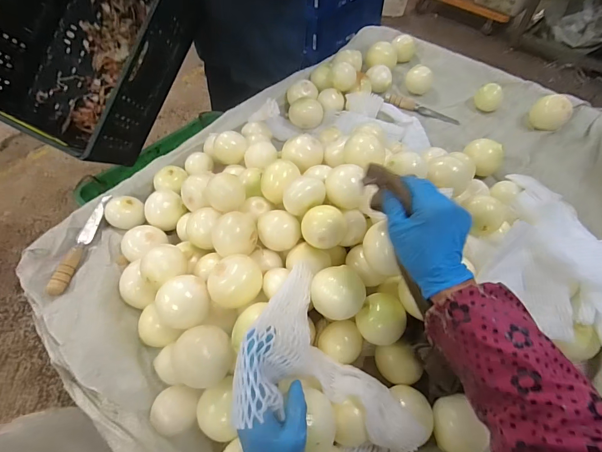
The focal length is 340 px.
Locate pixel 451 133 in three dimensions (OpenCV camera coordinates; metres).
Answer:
(0.389, -0.239, 0.879)

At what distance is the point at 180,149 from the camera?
768 millimetres

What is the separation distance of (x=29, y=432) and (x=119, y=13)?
124.9 centimetres

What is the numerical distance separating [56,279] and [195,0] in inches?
35.22

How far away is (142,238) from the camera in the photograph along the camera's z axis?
2.034 feet

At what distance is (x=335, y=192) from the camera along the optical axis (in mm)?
549

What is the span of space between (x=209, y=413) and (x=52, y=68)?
4.041 feet

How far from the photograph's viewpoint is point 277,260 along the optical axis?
1.850ft

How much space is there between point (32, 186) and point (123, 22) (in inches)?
48.80

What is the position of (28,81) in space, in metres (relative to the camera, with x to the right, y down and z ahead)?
(-0.865, -0.456, 1.101)

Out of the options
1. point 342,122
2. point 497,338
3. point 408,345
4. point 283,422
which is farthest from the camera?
point 342,122

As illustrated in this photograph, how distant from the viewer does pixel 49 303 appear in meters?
0.57

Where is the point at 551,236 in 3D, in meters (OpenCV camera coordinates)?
(0.405, 0.017, 0.547)

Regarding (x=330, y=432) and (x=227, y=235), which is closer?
(x=330, y=432)

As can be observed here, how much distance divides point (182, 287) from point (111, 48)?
1.03 m

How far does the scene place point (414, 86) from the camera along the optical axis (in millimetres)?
932

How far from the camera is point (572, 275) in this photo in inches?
20.39

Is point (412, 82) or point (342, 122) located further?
point (412, 82)

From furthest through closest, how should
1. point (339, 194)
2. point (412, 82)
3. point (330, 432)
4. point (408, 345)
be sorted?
point (412, 82) > point (339, 194) > point (408, 345) > point (330, 432)

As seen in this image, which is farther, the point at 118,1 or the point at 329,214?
the point at 118,1

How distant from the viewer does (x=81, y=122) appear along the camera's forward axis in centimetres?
114.2

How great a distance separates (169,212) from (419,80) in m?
0.73

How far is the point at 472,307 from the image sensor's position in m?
0.34
